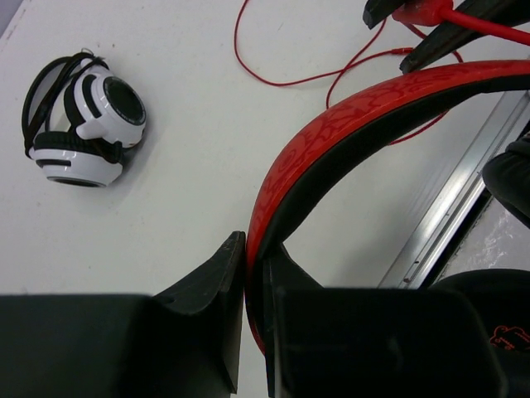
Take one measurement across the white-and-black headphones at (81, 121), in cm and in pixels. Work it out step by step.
Real span ≈ 14.0 cm
Endpoints: (39, 165), (121, 80)
Span in pixels = √((121 − 39)² + (165 − 80)²) = 118 px
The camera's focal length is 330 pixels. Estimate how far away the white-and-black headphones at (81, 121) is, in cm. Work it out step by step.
Distance = focal length × real span ÷ span in pixels = 330 × 14.0 ÷ 118 = 39.2 cm
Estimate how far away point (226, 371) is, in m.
0.081
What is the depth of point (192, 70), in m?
0.439
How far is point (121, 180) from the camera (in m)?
0.446
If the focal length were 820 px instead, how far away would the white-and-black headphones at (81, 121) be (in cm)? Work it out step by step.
Distance = focal length × real span ÷ span in pixels = 820 × 14.0 ÷ 118 = 97.3 cm
